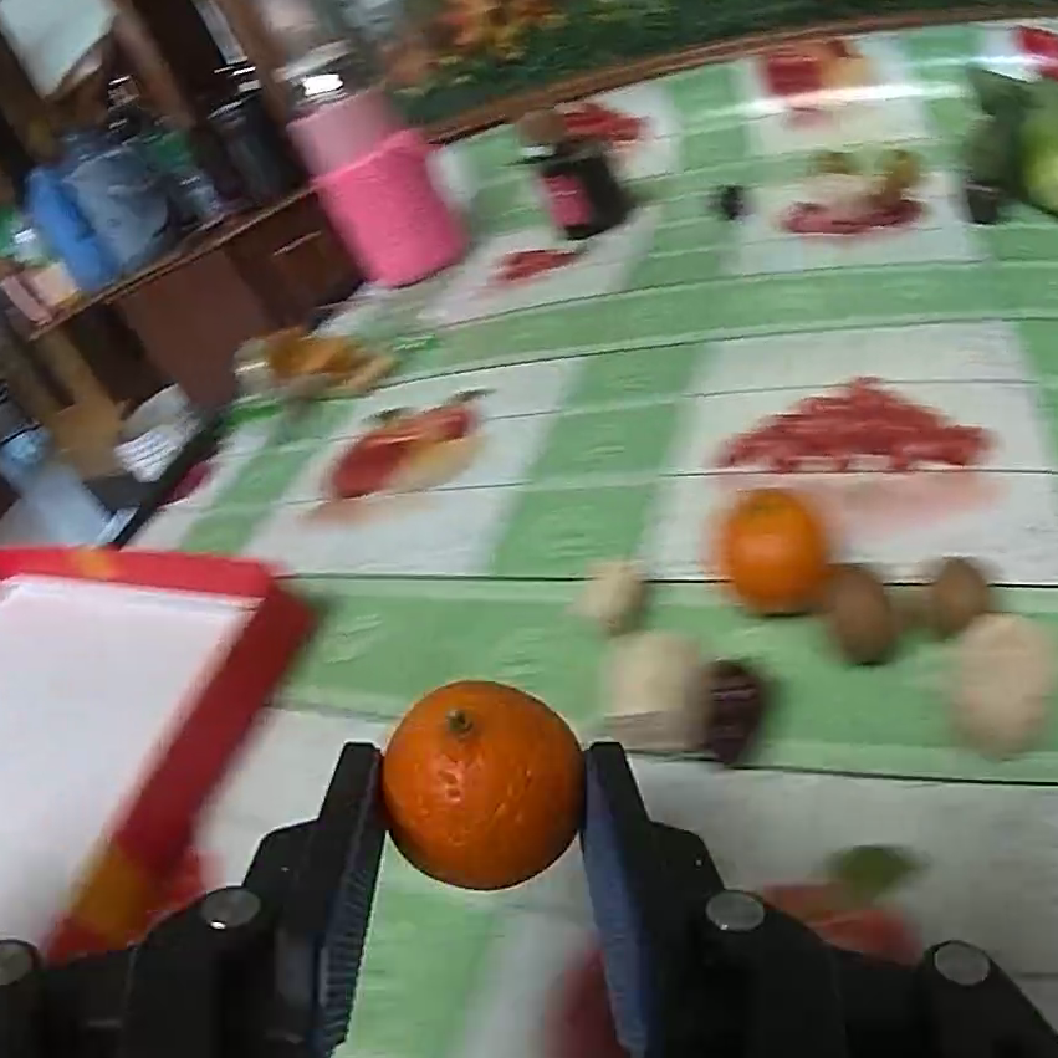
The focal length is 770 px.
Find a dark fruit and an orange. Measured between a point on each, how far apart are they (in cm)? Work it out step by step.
Dark fruit: at (736, 690), depth ≈ 17.2 cm
Orange: at (481, 768), depth ≈ 10.5 cm
Offset across the image ≈ 6.0 cm
Depth offset = 17.2 - 10.5 = 6.7 cm
Total distance = sqrt(offset across the image^2 + depth offset^2) = sqrt(6.0^2 + 6.7^2) = 9.0 cm
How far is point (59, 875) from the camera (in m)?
0.229
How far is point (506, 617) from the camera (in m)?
0.245
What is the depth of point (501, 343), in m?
0.392
